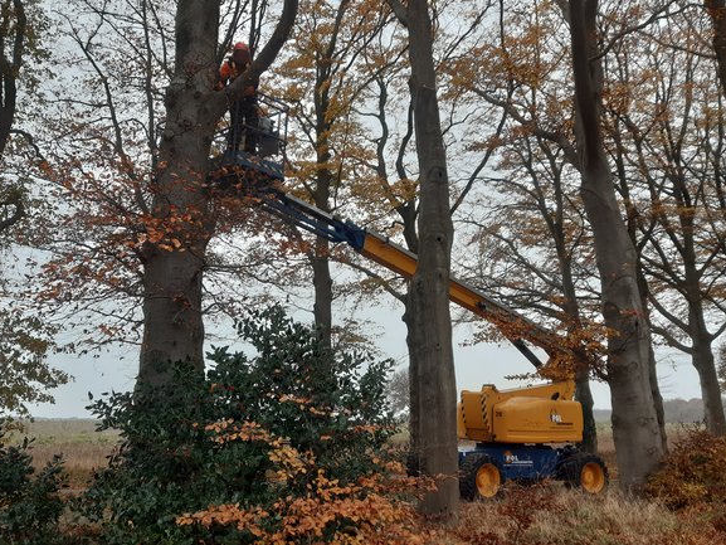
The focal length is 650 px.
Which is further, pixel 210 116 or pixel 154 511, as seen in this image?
pixel 210 116

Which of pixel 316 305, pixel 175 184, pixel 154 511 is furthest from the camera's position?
pixel 316 305

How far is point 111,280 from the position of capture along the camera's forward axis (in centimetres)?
764

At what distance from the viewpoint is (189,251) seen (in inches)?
280

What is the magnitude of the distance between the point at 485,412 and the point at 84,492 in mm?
9468

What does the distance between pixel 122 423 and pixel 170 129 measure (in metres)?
3.63

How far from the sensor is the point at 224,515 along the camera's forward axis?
4642 millimetres

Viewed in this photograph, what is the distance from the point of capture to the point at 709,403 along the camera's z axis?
1945cm

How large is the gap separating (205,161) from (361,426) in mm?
4011

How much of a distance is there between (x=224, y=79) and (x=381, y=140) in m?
9.87

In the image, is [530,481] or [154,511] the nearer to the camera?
[154,511]

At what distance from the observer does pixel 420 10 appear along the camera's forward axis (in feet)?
30.7

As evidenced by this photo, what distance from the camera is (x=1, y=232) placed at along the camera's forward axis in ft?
51.3

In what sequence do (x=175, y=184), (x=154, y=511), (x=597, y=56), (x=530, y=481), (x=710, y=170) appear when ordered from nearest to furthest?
(x=154, y=511)
(x=175, y=184)
(x=597, y=56)
(x=530, y=481)
(x=710, y=170)

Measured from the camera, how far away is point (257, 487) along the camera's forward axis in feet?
16.9

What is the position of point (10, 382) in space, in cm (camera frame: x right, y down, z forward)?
(-835, 259, 1547)

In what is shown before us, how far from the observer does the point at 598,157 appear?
11.4m

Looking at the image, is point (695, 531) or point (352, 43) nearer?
point (695, 531)

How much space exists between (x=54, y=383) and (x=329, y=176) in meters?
9.13

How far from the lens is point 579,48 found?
394 inches

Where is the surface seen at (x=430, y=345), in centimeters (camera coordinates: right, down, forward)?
(85, 91, 820)

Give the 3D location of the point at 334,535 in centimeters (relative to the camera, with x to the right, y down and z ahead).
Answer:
(-22, 197, 489)

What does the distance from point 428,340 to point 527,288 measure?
45.6 feet
